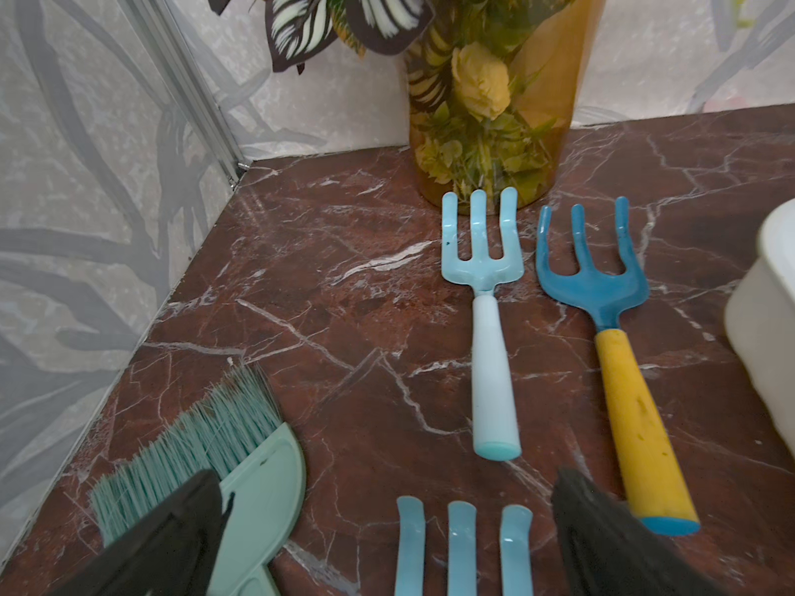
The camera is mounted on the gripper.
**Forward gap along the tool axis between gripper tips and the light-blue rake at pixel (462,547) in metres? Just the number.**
0.037

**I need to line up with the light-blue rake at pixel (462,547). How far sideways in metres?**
0.040 to the right

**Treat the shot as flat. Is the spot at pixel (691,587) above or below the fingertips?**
below

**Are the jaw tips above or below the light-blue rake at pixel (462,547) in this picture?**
above

